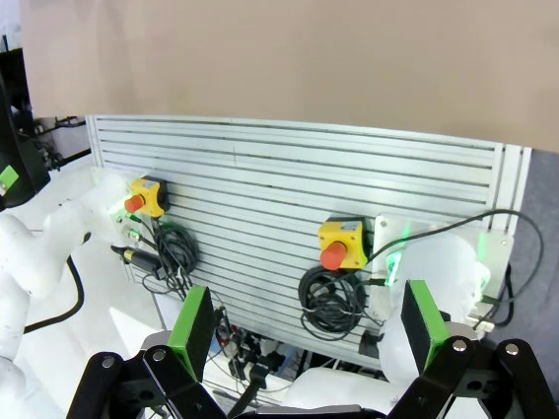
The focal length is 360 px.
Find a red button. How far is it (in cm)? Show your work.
Pixel: (332, 256)
Edge pixels: (324, 266), (345, 246)
Span in pixels = sqrt((345 - 324)^2 + (266 - 246)^2) = 29 px
True span ≈ 4.9 cm
Depth = focal length * true span / span in pixels = 360 * 4.9 / 29 = 60.8 cm
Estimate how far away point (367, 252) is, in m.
0.639
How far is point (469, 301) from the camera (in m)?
0.479
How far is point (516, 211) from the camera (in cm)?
50.4
